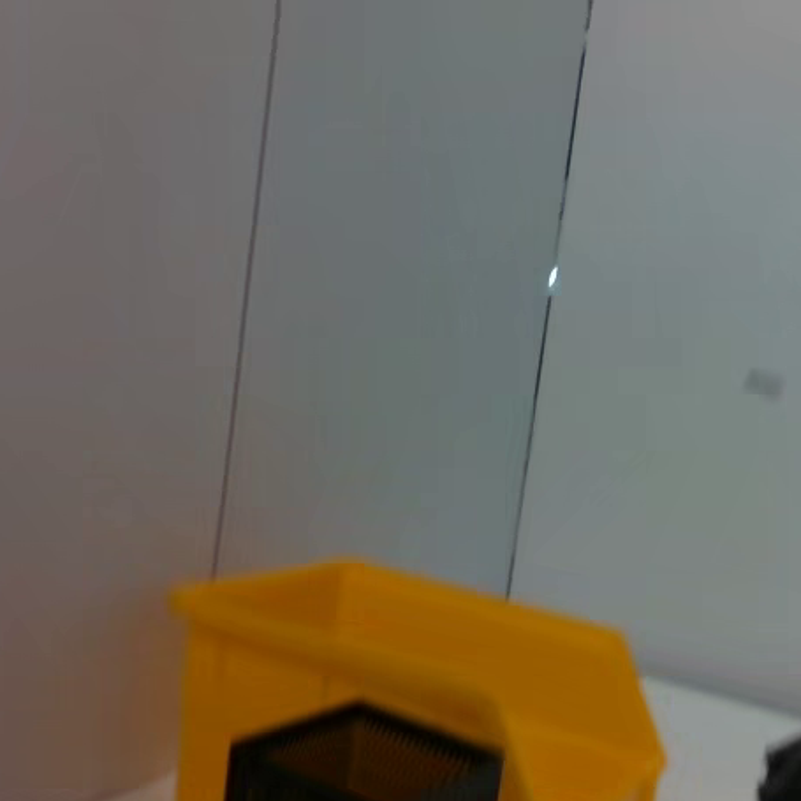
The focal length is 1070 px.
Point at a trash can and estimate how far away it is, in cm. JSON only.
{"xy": [409, 680], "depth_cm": 46.4}
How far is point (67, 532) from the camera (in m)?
0.509
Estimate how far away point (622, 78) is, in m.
0.939
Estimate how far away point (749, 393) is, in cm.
90.5
